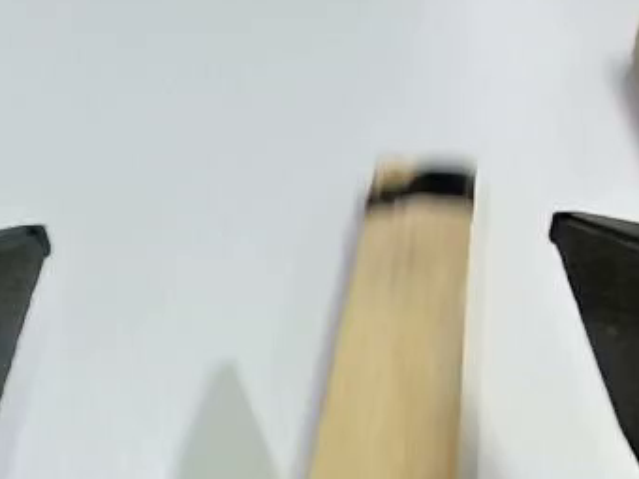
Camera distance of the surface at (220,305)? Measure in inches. 5.6 in
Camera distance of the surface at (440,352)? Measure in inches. 4.6 in
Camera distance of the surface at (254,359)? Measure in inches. 5.2 in
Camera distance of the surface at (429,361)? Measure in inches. 4.6 in
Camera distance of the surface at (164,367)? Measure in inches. 5.2 in
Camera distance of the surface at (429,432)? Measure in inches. 4.3 in
